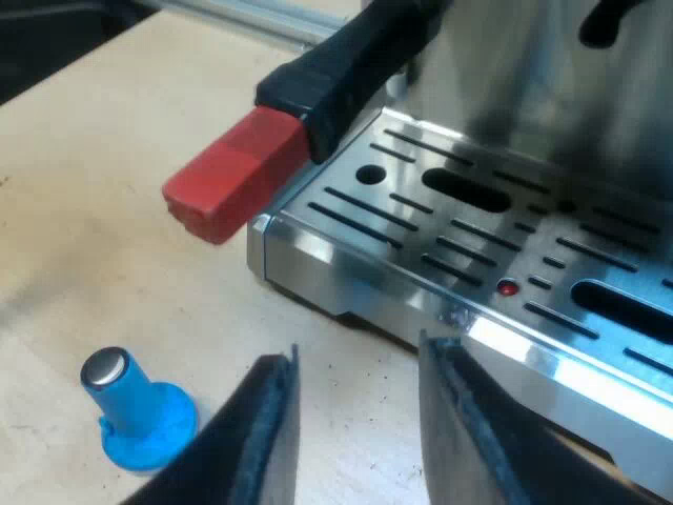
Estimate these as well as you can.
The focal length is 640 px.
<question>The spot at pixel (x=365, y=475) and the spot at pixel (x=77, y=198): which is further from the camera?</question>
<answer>The spot at pixel (x=77, y=198).</answer>
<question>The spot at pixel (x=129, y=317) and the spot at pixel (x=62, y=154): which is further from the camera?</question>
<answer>The spot at pixel (x=62, y=154).</answer>
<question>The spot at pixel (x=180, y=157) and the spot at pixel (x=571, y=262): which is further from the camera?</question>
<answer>The spot at pixel (x=180, y=157).</answer>
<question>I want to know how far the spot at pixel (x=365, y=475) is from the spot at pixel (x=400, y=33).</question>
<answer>213 mm.</answer>
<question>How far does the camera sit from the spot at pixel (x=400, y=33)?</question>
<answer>237 mm.</answer>
